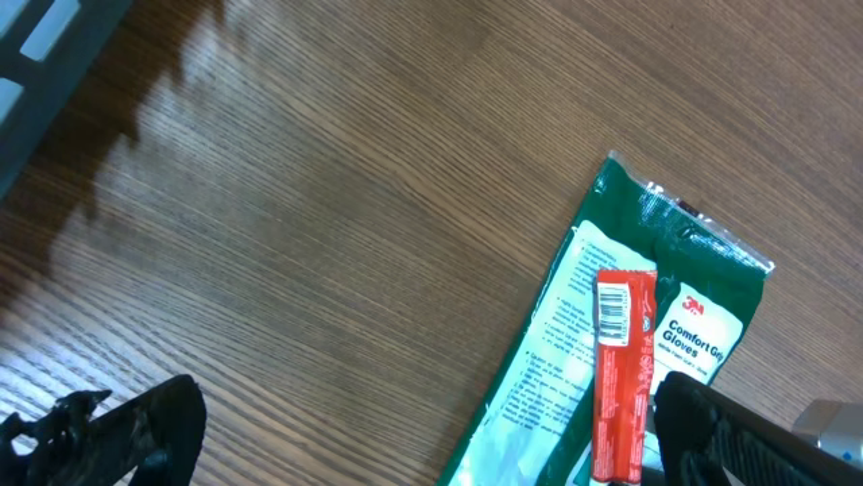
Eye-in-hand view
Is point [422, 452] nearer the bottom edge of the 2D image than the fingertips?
Yes.
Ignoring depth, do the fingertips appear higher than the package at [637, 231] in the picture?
No.
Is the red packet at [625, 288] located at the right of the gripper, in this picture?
Yes
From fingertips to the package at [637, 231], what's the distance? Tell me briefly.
The package at [637, 231] is 20.3 centimetres away.
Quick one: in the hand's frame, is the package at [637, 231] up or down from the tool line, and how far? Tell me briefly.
It's 3.3 centimetres down.
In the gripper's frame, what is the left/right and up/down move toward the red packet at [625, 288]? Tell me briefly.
Go 10.4 centimetres to the right and 5.3 centimetres down.
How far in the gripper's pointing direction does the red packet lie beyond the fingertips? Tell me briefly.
The red packet: 13.2 centimetres.
